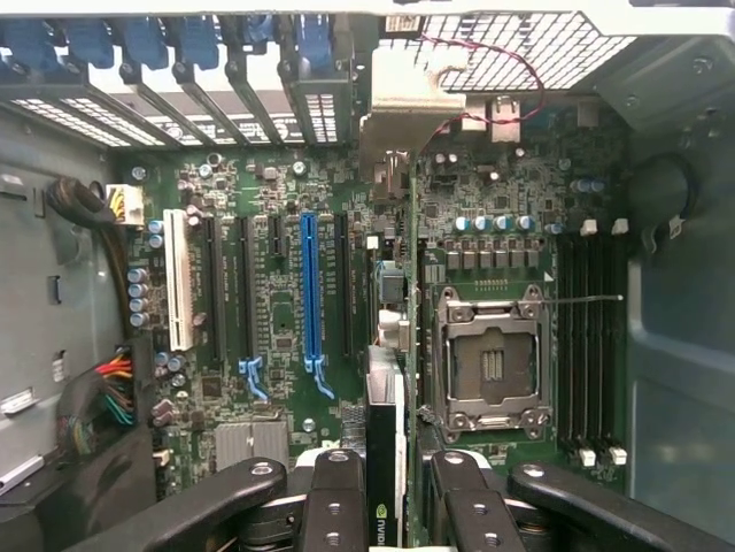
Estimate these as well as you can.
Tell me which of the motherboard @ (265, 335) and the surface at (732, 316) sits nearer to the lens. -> surface at (732, 316)
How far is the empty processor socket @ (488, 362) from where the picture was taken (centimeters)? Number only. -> 29.4
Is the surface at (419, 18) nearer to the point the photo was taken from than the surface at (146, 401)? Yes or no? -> yes
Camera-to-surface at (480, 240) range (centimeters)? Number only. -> 29.0
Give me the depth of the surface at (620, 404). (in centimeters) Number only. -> 30.0
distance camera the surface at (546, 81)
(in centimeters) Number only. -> 23.8
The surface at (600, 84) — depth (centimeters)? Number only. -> 23.5
